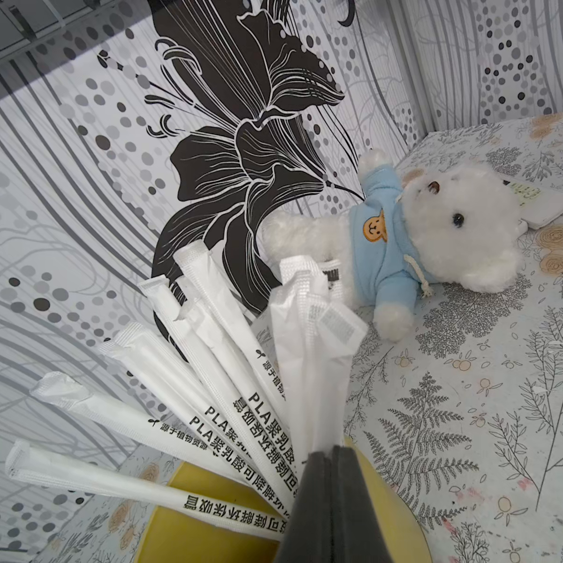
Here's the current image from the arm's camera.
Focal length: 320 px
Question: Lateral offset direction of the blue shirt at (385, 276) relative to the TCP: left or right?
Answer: To line up with the blue shirt at (385, 276), the gripper must shift right.

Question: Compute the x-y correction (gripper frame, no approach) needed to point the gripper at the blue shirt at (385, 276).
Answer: To center the blue shirt at (385, 276) on the tool axis, the gripper moves 6.5 cm to the right and 6.6 cm down.

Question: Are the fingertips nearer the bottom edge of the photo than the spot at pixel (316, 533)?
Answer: No.

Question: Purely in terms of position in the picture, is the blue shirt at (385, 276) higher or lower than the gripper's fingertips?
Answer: The blue shirt at (385, 276) is higher in the picture.

